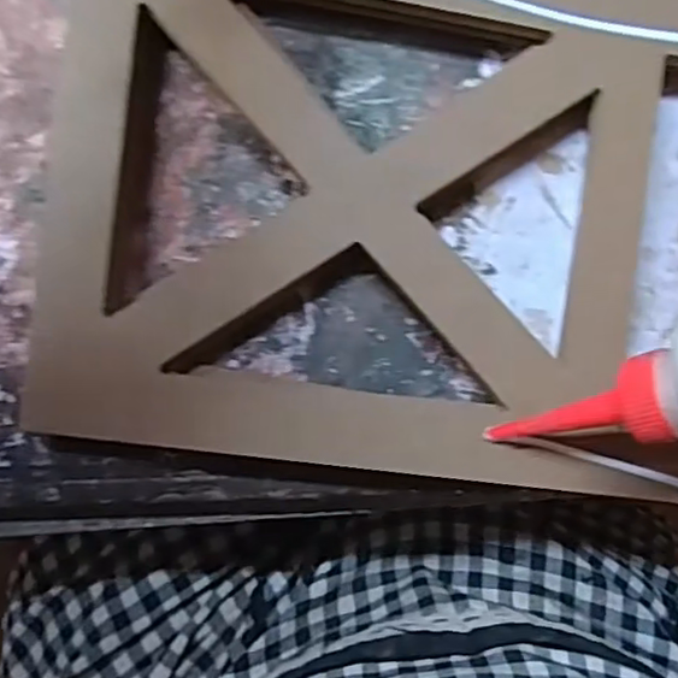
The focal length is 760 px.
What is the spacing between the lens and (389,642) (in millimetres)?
317

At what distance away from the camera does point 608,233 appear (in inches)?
11.60

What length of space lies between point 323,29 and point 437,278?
0.11 meters

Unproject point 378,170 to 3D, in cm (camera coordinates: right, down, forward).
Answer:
(1.6, -5.9, 28.2)

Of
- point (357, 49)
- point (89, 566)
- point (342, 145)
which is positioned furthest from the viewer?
point (89, 566)

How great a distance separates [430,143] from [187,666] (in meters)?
0.26

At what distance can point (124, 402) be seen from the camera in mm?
277

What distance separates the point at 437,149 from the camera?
0.939 ft

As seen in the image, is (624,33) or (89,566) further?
(89,566)

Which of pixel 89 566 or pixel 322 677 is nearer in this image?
pixel 322 677

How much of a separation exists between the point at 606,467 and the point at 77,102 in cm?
23.1

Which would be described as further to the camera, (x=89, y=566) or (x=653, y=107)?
(x=89, y=566)

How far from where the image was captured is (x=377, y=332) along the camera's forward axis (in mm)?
300

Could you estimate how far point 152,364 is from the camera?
0.28m

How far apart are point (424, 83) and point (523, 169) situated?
0.167 ft

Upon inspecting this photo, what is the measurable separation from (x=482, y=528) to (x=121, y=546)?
178mm

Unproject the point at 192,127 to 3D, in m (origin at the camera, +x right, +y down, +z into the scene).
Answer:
(-0.053, -0.078, 0.306)

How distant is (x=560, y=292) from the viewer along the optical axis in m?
0.30

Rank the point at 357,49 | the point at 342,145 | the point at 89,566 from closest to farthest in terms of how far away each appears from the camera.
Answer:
the point at 342,145 → the point at 357,49 → the point at 89,566

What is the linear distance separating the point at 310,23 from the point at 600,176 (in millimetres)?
126

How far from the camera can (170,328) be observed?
28.0cm

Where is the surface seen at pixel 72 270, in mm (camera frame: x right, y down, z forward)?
(-91, -22, 282)

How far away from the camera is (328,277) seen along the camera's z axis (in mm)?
300
